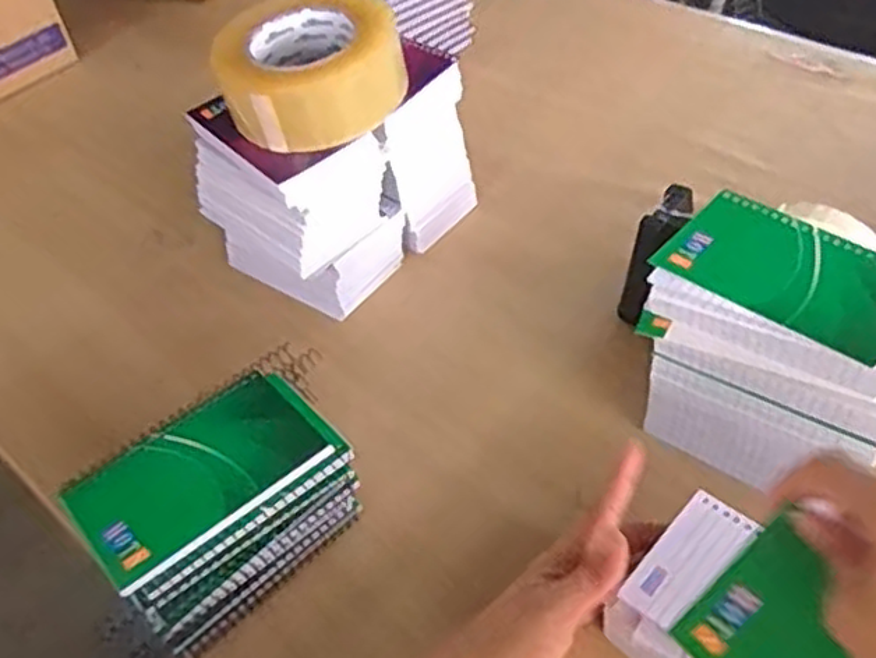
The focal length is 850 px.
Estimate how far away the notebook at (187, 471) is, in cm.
46.5
